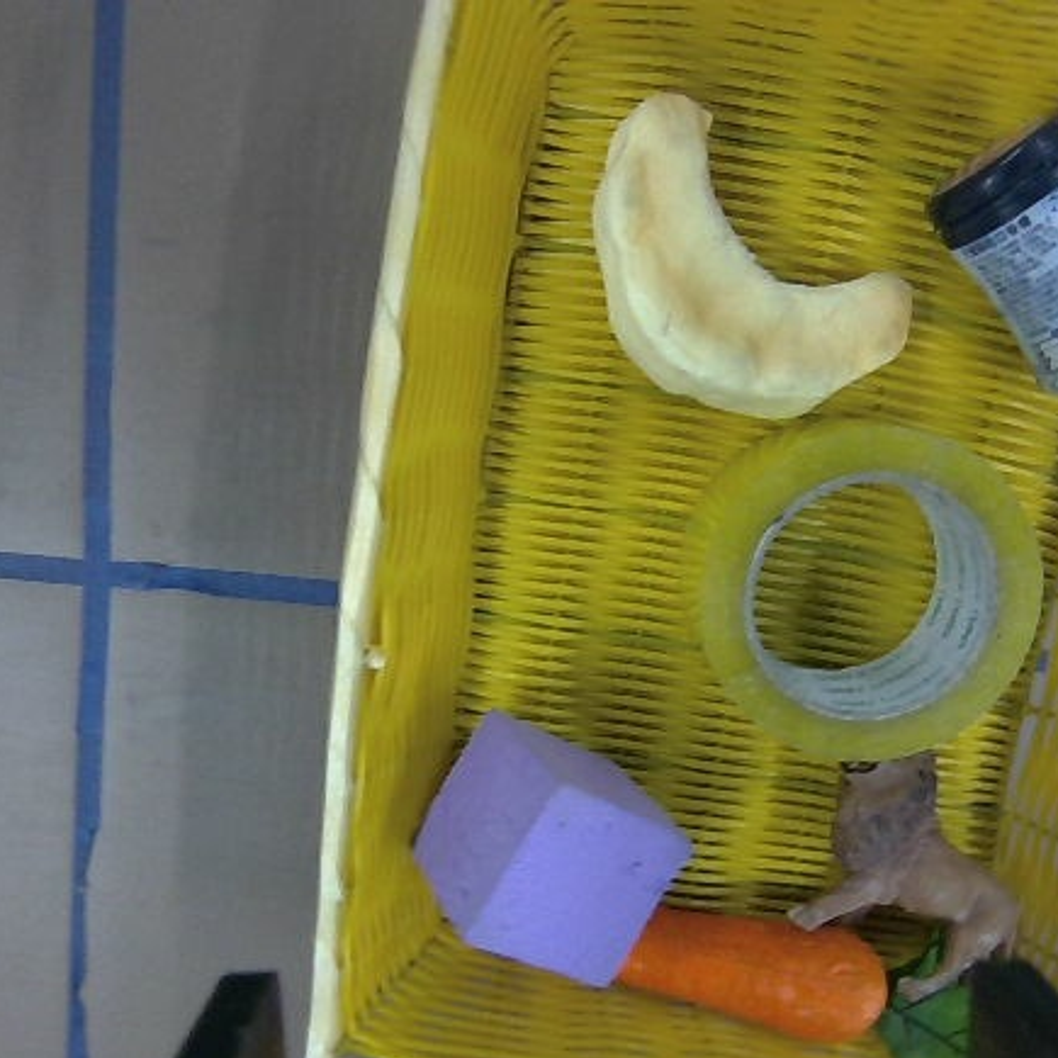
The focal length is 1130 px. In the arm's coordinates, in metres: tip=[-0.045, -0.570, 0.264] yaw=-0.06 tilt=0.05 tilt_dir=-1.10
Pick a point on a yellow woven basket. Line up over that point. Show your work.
Yellow woven basket: pixel (516, 582)
Spot straight below the gripper: (556, 645)
Offset right in the picture ≈ -0.014 m
Offset up in the picture ≈ 0.024 m
Picture right, in the arm's axes = (cos(yaw), sin(yaw)) = (cos(-0.06), sin(-0.06)) = (0.998, -0.060)
Picture up, in the arm's axes = (-sin(yaw), cos(yaw)) = (0.060, 0.998)
Move = offset right × picture right + offset up × picture up = -0.014 × (0.998, -0.060) + 0.024 × (0.060, 0.998) = (-0.013, 0.025) m
New position = tip + move = (-0.045, -0.570) + (-0.013, 0.025) = (-0.058, -0.545) m
Distance to move = √((-0.013)² + 0.025²) = 0.028 m
Already lined up (within 0.02 m)? 0.028 ≥ 0.02, so no
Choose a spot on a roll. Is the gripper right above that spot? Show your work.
Roll: pixel (901, 704)
Spot straight below the gripper: (556, 645)
Offset right in the picture ≈ 0.113 m
Offset up in the picture ≈ -0.015 m
Picture right, in the arm's axes = (cos(yaw), sin(yaw)) = (cos(-0.06), sin(-0.06)) = (0.998, -0.060)
Picture up, in the arm's axes = (-sin(yaw), cos(yaw)) = (0.060, 0.998)
Move = offset right × picture right + offset up × picture up = 0.113 × (0.998, -0.060) + (-0.015) × (0.060, 0.998) = (0.112, -0.022) m
New position = tip + move = (-0.045, -0.570) + (0.112, -0.022) = (0.067, -0.592) m
Distance to move = √(0.112² + (-0.022)²) = 0.114 m
Lined up (within 0.02 m)? 0.114 ≥ 0.02, so no
